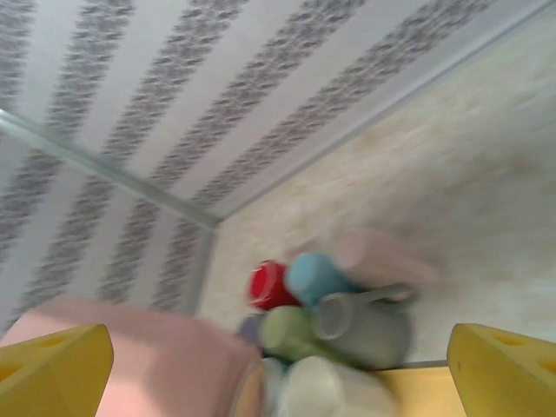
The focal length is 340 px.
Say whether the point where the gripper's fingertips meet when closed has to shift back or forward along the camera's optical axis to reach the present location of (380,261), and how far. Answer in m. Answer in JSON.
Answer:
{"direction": "forward", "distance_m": 0.293}

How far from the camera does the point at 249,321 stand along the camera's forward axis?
531 mm

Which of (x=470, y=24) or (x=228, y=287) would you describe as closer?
(x=470, y=24)

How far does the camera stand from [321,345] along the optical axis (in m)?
0.431

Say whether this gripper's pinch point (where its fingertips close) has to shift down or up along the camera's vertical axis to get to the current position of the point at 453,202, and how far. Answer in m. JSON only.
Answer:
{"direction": "up", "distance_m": 0.047}

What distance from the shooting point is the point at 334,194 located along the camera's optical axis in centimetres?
65.2

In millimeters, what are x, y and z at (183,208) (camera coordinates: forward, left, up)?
(1025, 283, 12)

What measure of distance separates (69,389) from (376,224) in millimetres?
497

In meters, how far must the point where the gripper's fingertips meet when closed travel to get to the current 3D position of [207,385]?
0.066

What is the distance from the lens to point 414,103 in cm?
58.5

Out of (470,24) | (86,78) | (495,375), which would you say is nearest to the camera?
(495,375)

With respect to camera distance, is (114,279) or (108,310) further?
(114,279)

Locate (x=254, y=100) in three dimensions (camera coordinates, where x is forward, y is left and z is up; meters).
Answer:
(0.693, 0.047, 0.227)

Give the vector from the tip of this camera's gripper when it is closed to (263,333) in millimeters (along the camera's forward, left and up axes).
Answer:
(371, 20, -129)

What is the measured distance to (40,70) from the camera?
697 millimetres

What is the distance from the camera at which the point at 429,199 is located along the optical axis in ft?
1.553

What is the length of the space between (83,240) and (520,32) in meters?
0.947

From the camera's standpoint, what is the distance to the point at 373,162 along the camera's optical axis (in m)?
0.603

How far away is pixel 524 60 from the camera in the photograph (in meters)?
0.451

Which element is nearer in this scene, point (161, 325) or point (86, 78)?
point (161, 325)

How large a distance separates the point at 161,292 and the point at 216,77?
1.872ft

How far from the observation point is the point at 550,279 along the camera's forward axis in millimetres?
323

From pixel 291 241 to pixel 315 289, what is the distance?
0.261m

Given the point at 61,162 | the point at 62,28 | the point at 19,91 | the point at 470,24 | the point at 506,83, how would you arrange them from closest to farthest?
the point at 506,83
the point at 470,24
the point at 62,28
the point at 19,91
the point at 61,162

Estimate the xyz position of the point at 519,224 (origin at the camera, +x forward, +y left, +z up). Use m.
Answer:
(0.367, -0.261, -0.013)

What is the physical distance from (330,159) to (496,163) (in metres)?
0.340

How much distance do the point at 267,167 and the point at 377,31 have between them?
0.404m
